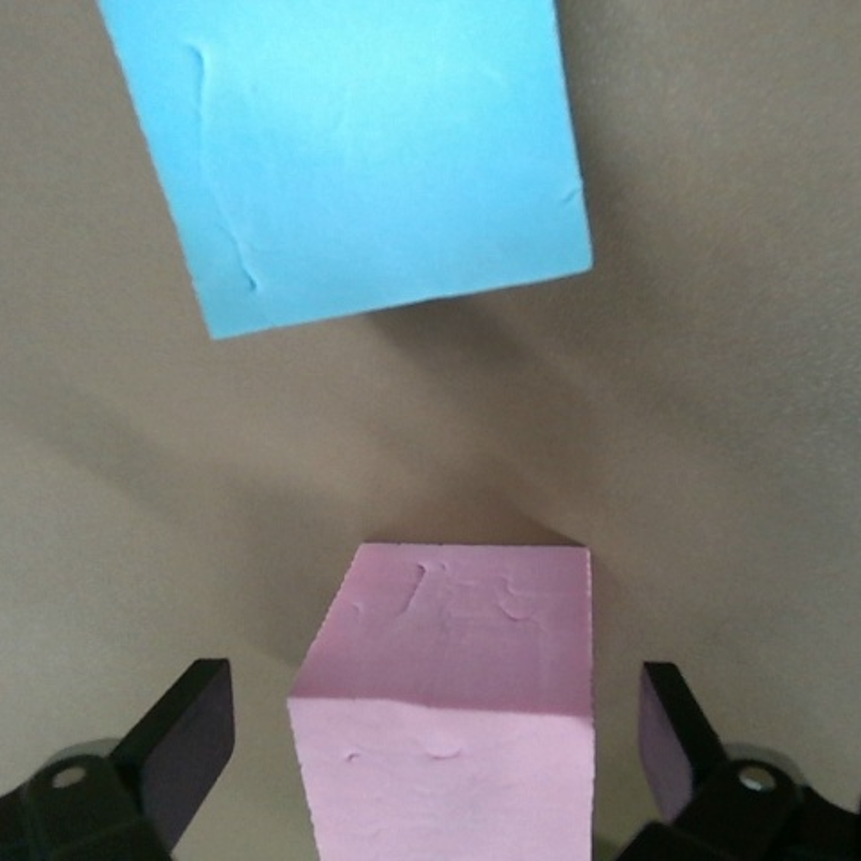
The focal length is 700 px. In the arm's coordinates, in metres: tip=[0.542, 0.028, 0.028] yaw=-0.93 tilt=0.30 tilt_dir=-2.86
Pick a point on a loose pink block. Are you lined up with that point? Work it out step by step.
Loose pink block: at (456, 682)
Spot straight below the gripper: (435, 700)
Offset right in the picture ≈ 0.007 m
Offset up in the picture ≈ 0.018 m
Picture right, in the arm's axes = (cos(yaw), sin(yaw)) = (cos(-0.93), sin(-0.93)) = (0.598, -0.802)
Picture up, in the arm's axes = (-sin(yaw), cos(yaw)) = (0.802, 0.598)
Move = offset right × picture right + offset up × picture up = 0.007 × (0.598, -0.802) + 0.018 × (0.802, 0.598) = (0.019, 0.005) m
Target = tip + move = (0.542, 0.028) + (0.019, 0.005) = (0.561, 0.033) m
Distance to move = √(0.019² + 0.005²) = 0.01965 m
Lined up (within 0.02 m)? 0.01965 < 0.02, so yes
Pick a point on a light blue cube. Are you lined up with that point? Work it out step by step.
Light blue cube: at (365, 153)
Spot straight below the gripper: (435, 700)
Offset right in the picture ≈ 0.000 m
Offset up in the picture ≈ 0.120 m
Picture right, in the arm's axes = (cos(yaw), sin(yaw)) = (cos(-0.93), sin(-0.93)) = (0.598, -0.802)
Picture up, in the arm's axes = (-sin(yaw), cos(yaw)) = (0.802, 0.598)
Move = offset right × picture right + offset up × picture up = 0.000 × (0.598, -0.802) + 0.120 × (0.802, 0.598) = (0.096, 0.072) m
Target = tip + move = (0.542, 0.028) + (0.096, 0.072) = (0.638, 0.100) m
Distance to move = √(0.096² + 0.072²) = 0.120 m
Lined up (within 0.02 m)? 0.120 ≥ 0.02, so no
